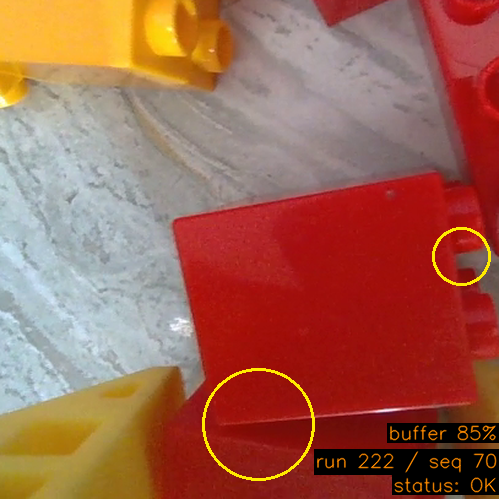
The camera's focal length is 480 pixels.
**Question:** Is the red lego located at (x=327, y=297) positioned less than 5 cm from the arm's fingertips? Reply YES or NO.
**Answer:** YES

